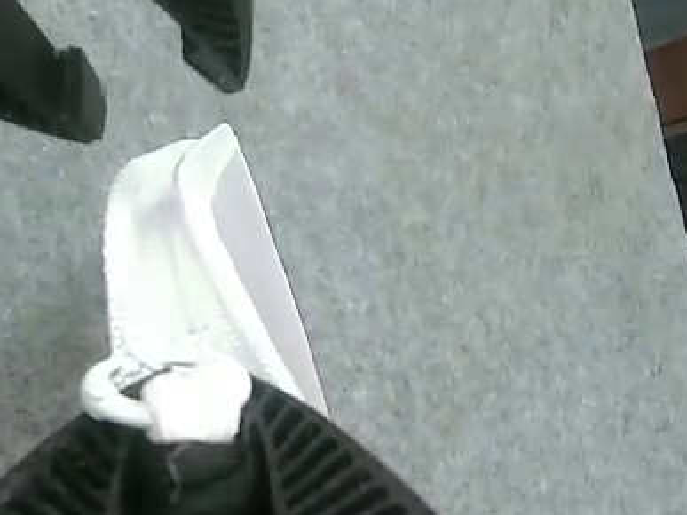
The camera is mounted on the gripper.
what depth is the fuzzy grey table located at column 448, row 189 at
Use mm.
Approximately 426 millimetres.
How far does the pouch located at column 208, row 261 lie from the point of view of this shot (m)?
About 0.136 metres from the camera.
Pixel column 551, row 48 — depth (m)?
0.481 metres or so.
